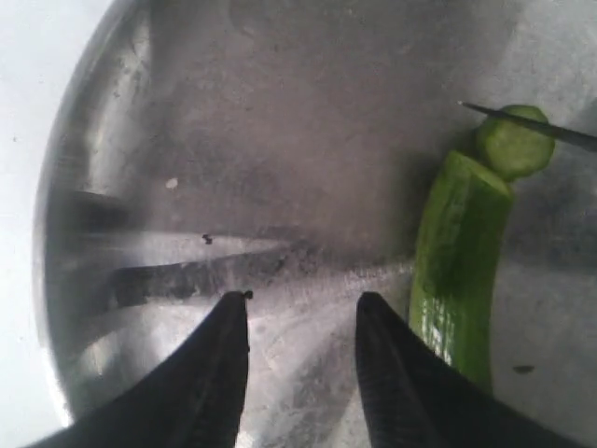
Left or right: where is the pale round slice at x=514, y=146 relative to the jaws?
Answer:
right
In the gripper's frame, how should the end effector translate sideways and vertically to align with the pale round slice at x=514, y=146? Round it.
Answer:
right 0.06 metres, then up 0.04 metres
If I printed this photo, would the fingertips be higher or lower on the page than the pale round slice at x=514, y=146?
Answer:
lower
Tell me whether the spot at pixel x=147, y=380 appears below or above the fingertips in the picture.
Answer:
below
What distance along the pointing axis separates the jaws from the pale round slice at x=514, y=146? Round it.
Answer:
0.04 metres
